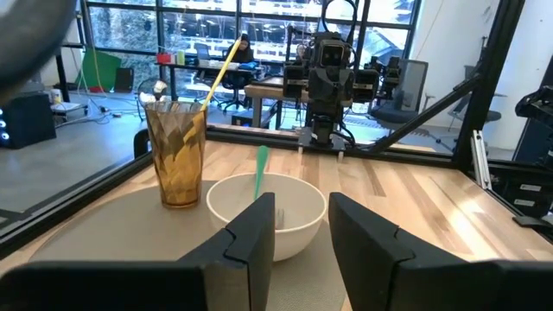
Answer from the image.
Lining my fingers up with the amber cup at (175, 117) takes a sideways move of 15.3 centimeters left.
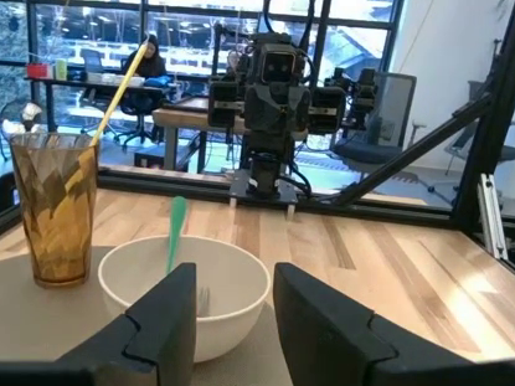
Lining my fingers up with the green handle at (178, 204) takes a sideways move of 3.7 centimeters left.
